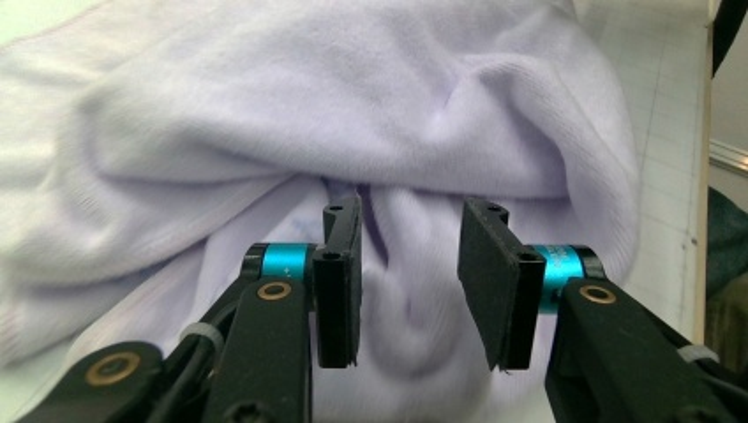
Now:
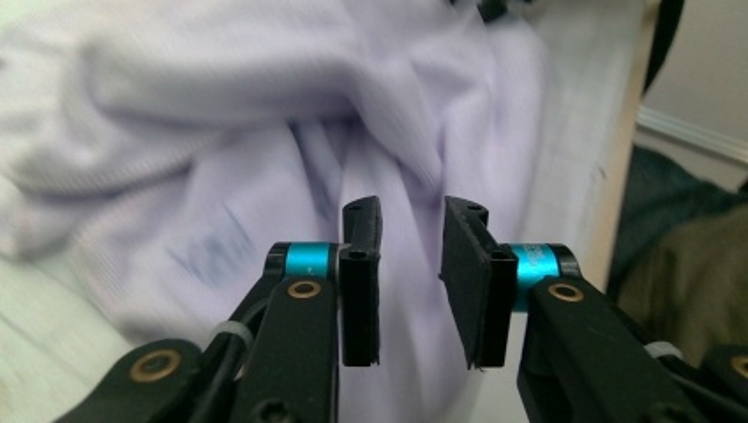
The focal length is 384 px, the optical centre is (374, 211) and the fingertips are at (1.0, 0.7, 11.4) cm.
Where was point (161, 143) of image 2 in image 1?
[178, 211]
